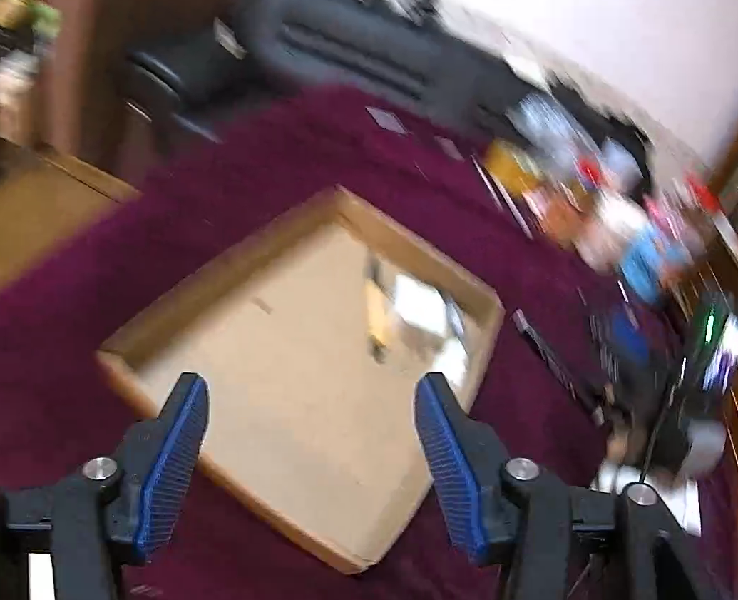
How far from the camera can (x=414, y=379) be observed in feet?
1.184

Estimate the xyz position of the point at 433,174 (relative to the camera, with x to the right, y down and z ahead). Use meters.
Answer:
(0.103, -0.190, 0.650)

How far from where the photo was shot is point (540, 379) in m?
0.430

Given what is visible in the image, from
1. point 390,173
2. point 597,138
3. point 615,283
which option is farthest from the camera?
point 597,138

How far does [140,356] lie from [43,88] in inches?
53.50

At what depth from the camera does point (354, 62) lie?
1460 mm

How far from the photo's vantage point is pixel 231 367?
0.300m

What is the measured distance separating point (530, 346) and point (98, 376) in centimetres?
41.3

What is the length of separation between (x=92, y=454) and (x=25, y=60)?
164.1cm

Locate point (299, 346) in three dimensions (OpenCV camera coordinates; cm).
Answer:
(-5.4, 3.6, 33.7)

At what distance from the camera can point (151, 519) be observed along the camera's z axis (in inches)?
2.62

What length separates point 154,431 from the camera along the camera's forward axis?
8.7 centimetres

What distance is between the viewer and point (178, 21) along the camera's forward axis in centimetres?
121.9

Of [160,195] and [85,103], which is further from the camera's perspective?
[85,103]

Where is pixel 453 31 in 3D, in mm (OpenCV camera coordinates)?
(380, -1080, 1530)

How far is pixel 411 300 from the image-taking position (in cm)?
39.3

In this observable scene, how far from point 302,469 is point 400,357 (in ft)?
0.447

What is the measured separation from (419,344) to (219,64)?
136.5 cm

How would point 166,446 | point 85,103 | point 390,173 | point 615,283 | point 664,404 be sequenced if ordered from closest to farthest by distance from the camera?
1. point 166,446
2. point 664,404
3. point 390,173
4. point 615,283
5. point 85,103

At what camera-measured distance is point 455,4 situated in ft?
4.787

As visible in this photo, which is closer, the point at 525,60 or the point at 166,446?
the point at 166,446

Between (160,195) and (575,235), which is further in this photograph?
(575,235)

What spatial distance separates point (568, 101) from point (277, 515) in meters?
1.730
